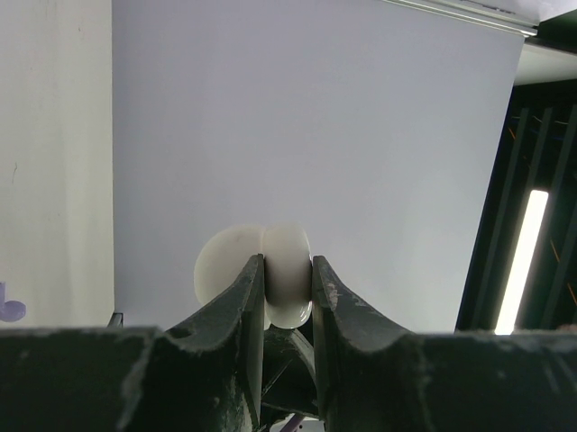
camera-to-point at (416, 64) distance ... 79.8 cm
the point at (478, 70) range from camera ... 85.0 cm
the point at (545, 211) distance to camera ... 189.6 cm
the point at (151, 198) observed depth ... 70.8 cm
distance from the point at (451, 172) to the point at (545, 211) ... 139.1 cm
